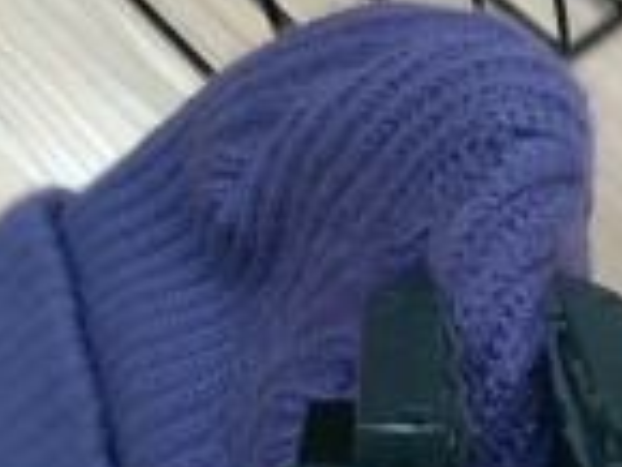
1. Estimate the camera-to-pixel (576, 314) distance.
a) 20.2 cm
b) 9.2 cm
b
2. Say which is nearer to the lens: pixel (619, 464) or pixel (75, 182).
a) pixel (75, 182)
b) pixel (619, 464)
b
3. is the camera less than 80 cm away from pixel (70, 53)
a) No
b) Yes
b
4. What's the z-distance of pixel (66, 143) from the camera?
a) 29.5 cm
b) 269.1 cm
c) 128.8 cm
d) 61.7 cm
a
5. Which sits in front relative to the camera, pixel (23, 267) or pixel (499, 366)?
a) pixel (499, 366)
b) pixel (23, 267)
a
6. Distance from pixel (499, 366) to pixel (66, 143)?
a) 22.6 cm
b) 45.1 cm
a
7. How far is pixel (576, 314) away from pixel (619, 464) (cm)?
2.2 cm
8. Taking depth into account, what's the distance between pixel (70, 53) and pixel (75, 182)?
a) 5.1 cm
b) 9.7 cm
a
